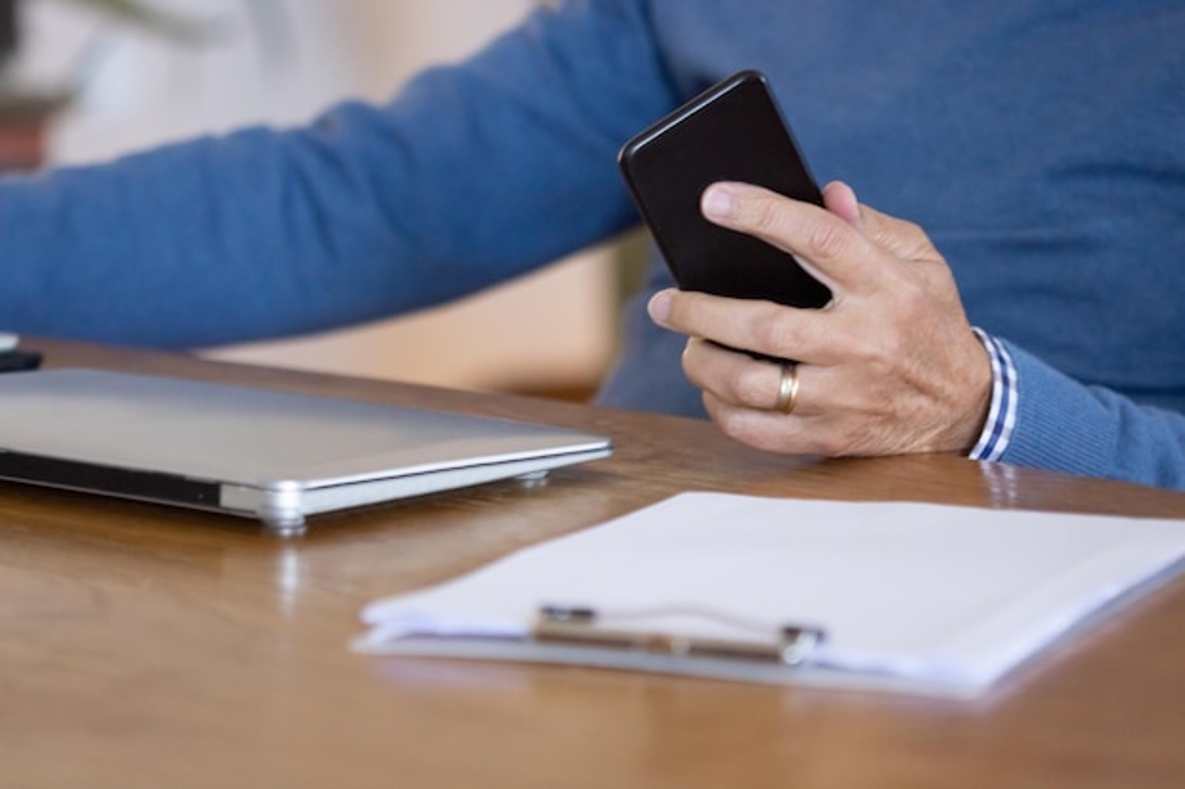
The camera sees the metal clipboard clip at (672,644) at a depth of 1.15 m.
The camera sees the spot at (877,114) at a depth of 2.01 m.
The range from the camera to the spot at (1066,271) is 1.91 m.
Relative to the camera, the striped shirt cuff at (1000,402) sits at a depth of 1.59 m.
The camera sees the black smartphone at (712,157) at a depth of 1.49 m.
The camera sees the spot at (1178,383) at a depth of 1.90 m.
